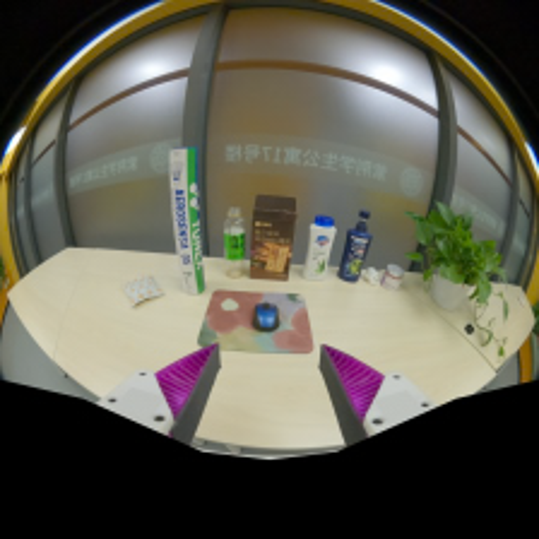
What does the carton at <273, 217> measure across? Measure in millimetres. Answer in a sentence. The real-world width of the carton at <273, 217> is close to 106 mm.
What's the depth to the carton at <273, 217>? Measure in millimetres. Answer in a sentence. The z-distance from the camera to the carton at <273, 217> is 545 mm.
